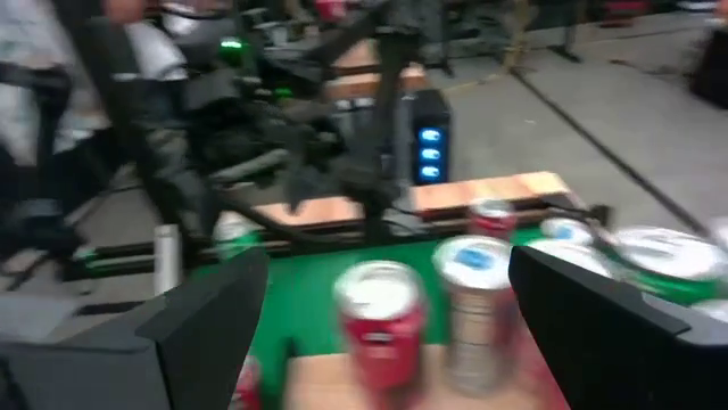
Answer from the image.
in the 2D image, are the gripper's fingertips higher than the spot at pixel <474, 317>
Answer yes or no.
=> Yes.
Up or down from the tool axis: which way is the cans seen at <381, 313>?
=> Down.
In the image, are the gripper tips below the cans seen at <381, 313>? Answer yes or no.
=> No.
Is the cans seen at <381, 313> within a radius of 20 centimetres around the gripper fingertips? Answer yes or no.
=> Yes.
